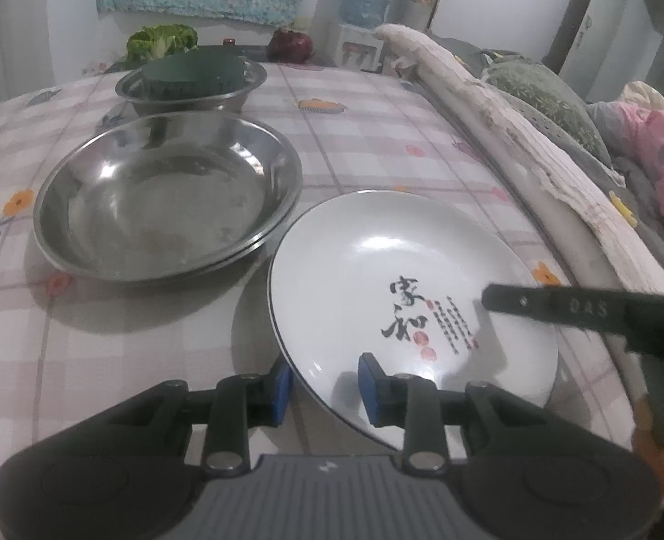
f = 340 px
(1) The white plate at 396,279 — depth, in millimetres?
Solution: Depth: 215 millimetres.
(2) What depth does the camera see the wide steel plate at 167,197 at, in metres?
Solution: Its depth is about 0.238 metres.
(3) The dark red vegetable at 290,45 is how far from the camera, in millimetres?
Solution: Looks like 577 millimetres.
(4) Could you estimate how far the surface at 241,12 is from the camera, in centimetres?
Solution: Roughly 150.3 centimetres.
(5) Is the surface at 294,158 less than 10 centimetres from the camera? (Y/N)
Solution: N
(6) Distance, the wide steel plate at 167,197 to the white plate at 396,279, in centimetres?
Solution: About 18.0 centimetres.
